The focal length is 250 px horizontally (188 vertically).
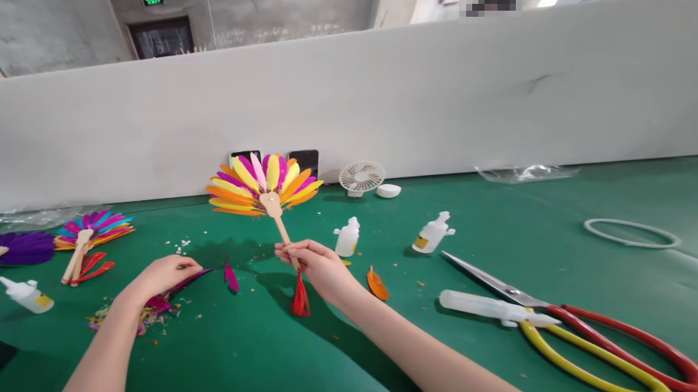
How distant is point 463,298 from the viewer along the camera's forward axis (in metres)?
0.387

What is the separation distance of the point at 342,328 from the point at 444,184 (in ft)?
2.001

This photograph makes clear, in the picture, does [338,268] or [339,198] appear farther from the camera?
[339,198]

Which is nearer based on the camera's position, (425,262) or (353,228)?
(353,228)

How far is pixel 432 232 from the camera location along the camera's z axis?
489 millimetres

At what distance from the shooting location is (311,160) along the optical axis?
0.664m

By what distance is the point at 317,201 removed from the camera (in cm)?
67.9

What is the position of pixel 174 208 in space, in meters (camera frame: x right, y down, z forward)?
(-0.421, 0.033, 0.534)

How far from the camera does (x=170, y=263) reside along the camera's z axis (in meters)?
0.288

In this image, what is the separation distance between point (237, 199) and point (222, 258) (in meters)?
0.168

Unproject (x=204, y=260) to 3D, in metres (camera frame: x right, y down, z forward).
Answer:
(-0.238, 0.152, 0.380)

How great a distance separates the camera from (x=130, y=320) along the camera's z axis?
0.620 feet

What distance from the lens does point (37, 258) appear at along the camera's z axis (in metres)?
0.285

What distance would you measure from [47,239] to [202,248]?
39.6 cm

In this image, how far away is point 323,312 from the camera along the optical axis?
1.099 feet

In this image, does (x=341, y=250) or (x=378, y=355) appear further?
(x=341, y=250)

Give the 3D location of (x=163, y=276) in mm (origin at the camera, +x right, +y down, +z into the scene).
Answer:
(-230, 141, 255)

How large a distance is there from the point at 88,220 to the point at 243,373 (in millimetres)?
519

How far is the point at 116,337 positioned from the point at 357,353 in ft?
0.898

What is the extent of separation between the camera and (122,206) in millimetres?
510

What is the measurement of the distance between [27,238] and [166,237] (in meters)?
0.349
